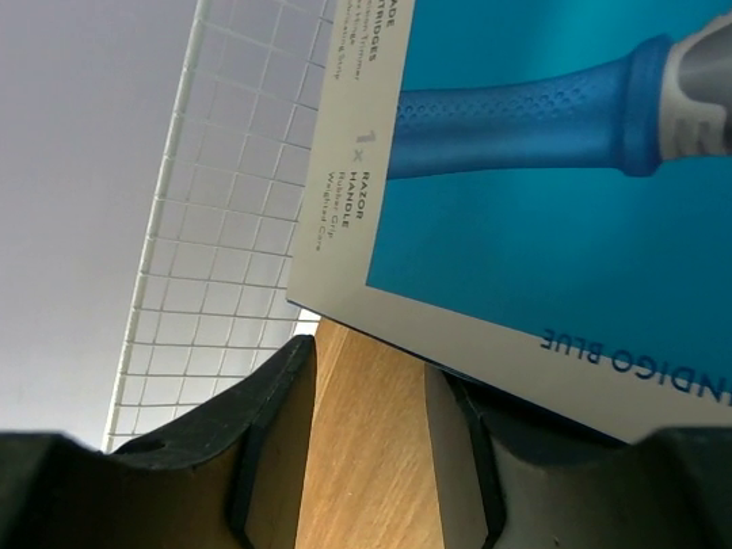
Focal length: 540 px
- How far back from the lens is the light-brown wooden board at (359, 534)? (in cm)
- About 18 cm.
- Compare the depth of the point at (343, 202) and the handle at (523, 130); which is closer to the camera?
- The handle at (523, 130).
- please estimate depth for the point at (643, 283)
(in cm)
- About 7 cm.
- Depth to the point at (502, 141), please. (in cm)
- About 10 cm.
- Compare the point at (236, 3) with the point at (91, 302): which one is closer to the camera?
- The point at (236, 3).
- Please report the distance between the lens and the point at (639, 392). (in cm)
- About 7 cm.
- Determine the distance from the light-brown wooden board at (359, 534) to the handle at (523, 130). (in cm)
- About 14 cm.
